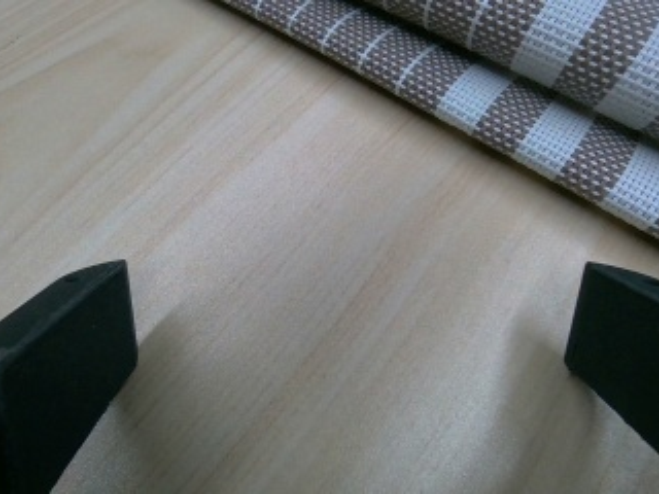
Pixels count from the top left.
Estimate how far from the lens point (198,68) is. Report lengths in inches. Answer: Looks like 5.4 in.
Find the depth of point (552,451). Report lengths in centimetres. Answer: I'd estimate 9.2 cm.
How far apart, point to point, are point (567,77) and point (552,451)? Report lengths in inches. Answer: Straight line: 3.3 in.
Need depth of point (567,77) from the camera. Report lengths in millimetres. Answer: It's 109 mm away.
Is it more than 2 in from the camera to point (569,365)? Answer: yes
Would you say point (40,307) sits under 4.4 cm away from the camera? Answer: no
